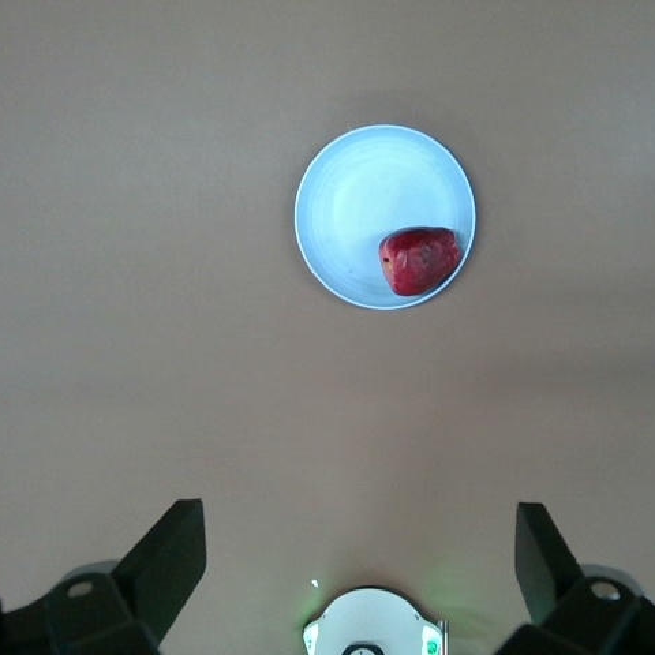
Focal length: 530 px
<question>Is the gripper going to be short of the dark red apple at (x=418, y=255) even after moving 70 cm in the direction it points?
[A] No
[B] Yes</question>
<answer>[A]</answer>
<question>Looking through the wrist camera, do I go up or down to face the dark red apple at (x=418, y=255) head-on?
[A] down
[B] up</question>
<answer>[B]</answer>
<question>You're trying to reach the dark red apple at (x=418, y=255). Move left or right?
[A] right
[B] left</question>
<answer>[A]</answer>
